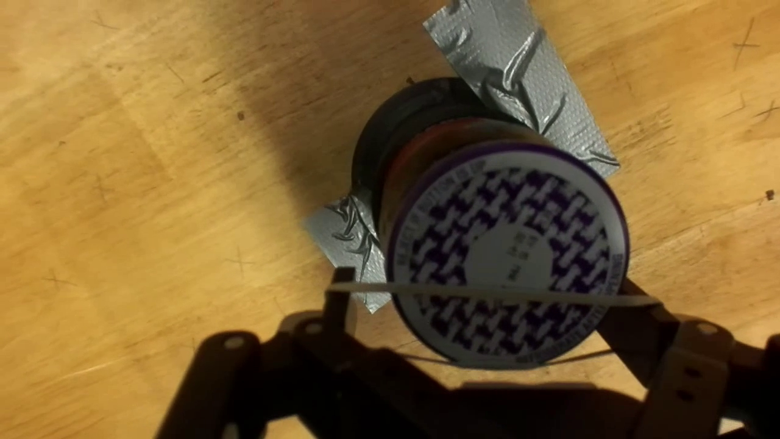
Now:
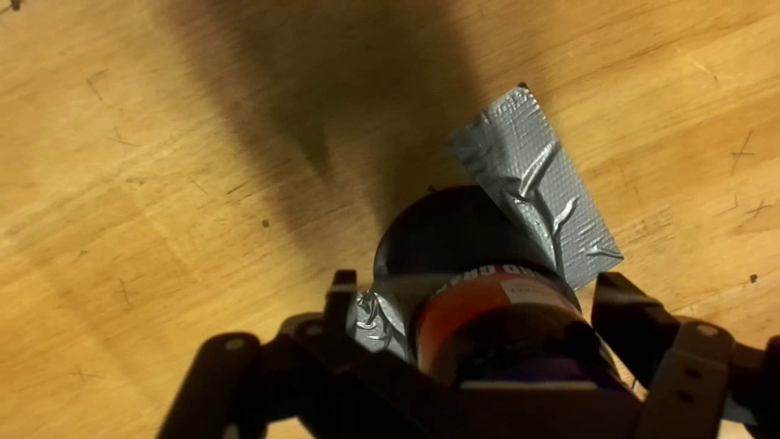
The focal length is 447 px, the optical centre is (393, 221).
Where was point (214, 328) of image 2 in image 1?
[189, 233]
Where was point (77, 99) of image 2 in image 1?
out of view
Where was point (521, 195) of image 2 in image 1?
[505, 88]
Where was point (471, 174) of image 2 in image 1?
[451, 64]
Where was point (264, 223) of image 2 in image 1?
[240, 115]
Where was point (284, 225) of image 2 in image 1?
[260, 118]
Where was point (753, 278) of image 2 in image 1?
[769, 194]
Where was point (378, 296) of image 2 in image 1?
[356, 201]
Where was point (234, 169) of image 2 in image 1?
[211, 55]
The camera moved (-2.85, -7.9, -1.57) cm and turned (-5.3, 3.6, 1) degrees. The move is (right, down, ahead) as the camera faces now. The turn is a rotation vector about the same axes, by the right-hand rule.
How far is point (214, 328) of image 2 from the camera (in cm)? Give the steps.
Same point in image 1: (189, 233)
Lens distortion: small
Without the rotation = (189, 233) rotated by (5.3, -3.6, -1) degrees = (154, 195)
Parallax in y = 195 − 328 = -133 px
Pixels from centre = 195 − 221 = -26 px
Depth = (focal length × move down − pixels from centre × move ahead) / parallax = (447 × (-7.9) − (-26) × (-1.57)) / (-133) = (-3531.3 − 40.82) / (-133) = -3572.12 / (-133) = 26.9 cm
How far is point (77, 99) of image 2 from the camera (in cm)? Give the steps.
Same point in image 1: out of view, so can't triangulate
Depth ≈ 21.8 cm
